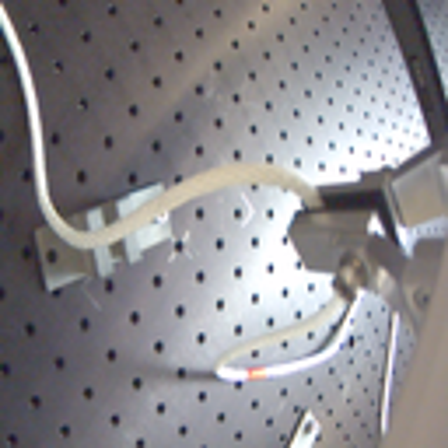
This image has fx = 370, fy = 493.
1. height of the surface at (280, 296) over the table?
0.0 centimetres
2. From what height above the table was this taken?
23.2 centimetres
